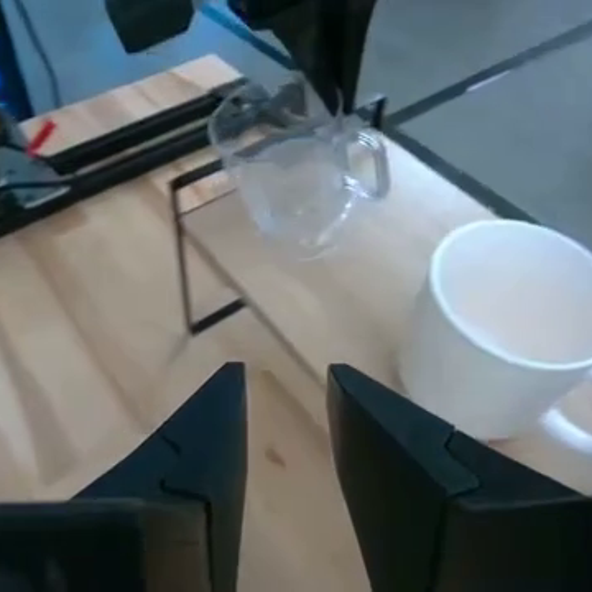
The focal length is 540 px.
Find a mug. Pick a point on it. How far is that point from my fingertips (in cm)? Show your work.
Where the fingertips would meet: at (303, 386), depth ≈ 10.9 cm
Mug: at (528, 336), depth ≈ 28.2 cm
Forward = object depth - fingertip depth = 28.2 - 10.9 = 17.3 cm
Right of the fingertips ≈ 13.6 cm
Down from the fingertips ≈ 0.3 cm
Total distance = √(forward² + right² + down²) = √(17.3² + 13.6² + 0.3²) = 22.0 cm
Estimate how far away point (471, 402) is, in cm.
25.7
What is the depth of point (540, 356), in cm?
27.6
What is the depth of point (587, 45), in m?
2.719
